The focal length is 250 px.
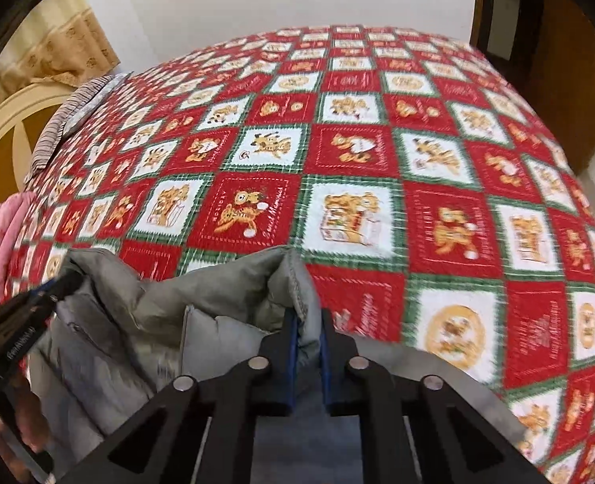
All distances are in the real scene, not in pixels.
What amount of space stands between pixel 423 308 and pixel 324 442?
4.66 inches

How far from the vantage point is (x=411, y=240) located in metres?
0.189

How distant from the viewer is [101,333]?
0.460 ft

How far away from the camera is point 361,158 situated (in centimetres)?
24.2

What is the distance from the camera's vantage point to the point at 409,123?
26.4 centimetres

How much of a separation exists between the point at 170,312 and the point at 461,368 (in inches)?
8.04

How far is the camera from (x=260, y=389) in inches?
2.49

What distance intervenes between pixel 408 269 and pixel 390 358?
0.076 metres

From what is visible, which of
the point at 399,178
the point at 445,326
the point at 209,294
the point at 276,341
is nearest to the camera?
the point at 276,341

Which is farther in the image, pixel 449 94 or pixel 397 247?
pixel 449 94

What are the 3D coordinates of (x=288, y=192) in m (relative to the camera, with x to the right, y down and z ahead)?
(-0.008, -0.048, 0.231)

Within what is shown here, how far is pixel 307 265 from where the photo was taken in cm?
19.2

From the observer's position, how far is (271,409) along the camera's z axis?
0.059 metres

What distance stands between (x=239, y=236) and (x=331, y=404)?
17.5cm

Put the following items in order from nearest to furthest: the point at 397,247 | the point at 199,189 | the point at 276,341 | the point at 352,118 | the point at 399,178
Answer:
the point at 276,341 < the point at 397,247 < the point at 399,178 < the point at 199,189 < the point at 352,118

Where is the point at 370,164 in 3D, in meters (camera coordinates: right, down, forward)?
(0.074, -0.080, 0.235)

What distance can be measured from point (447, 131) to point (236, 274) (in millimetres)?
302

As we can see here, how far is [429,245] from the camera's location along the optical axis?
0.184 m

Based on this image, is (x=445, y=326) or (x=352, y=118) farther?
(x=352, y=118)

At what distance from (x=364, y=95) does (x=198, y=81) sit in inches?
16.16

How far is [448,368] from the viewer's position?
118mm

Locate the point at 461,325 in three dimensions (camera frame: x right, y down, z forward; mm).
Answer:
(126, 63, 149)

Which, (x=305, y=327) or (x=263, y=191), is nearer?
(x=305, y=327)
